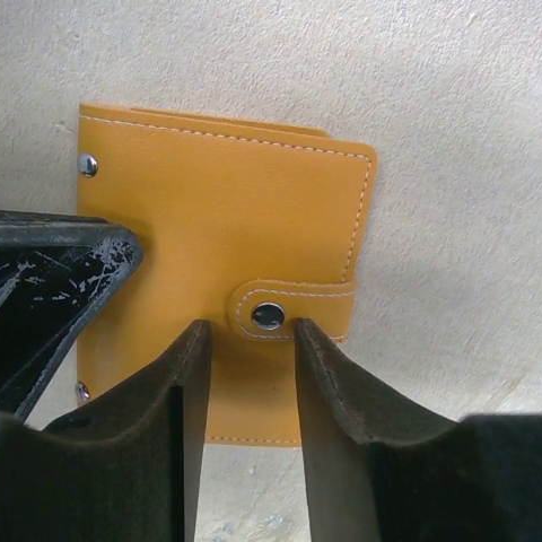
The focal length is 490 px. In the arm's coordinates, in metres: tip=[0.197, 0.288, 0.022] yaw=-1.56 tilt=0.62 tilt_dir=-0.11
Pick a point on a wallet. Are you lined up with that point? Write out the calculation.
Wallet: at (239, 194)
Going straight down, the gripper lands at: (252, 328)
Offset right in the image ≈ -0.004 m
Offset up in the image ≈ 0.040 m
Image right, in the arm's axes = (cos(yaw), sin(yaw)) = (cos(-1.56), sin(-1.56)) = (0.011, -1.000)
Image up, in the arm's axes = (-sin(yaw), cos(yaw)) = (1.000, 0.011)
Move = offset right * image right + offset up * image up = -0.004 * (0.011, -1.000) + 0.040 * (1.000, 0.011) = (0.040, 0.004) m
New position = tip + move = (0.197, 0.288) + (0.040, 0.004) = (0.237, 0.292) m
Length of the move = sqrt(0.040^2 + 0.004^2) = 0.040 m
Lined up (within 0.02 m)? 0.040 >= 0.02, so no
